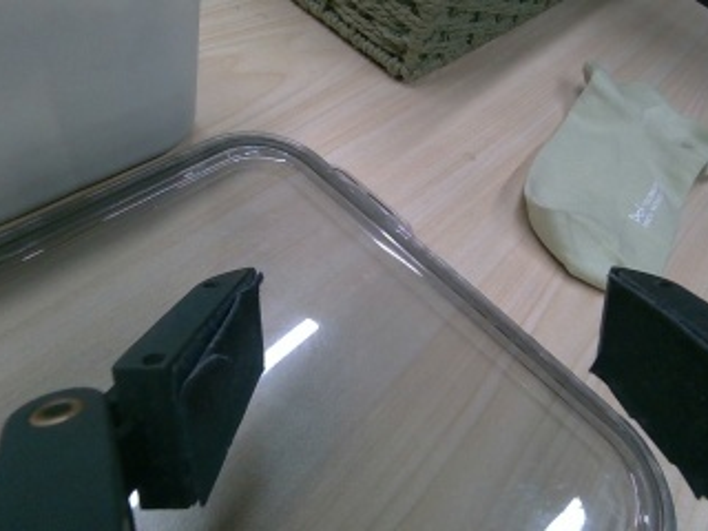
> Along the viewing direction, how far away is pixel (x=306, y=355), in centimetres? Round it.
15cm
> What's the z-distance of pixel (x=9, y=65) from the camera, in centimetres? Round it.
11cm
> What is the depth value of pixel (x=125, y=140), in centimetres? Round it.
16cm
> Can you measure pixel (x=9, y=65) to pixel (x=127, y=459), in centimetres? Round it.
10cm
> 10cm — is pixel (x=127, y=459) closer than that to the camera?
Yes
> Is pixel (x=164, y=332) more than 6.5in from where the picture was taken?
No
